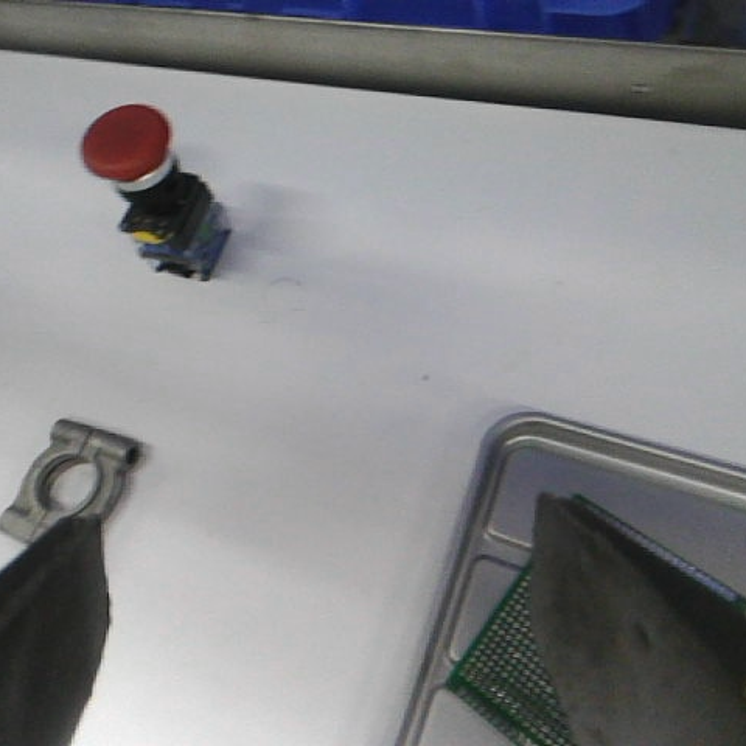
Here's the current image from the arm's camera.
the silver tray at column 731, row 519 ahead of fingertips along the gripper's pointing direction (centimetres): 12
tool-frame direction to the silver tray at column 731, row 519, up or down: down
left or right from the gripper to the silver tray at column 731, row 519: right
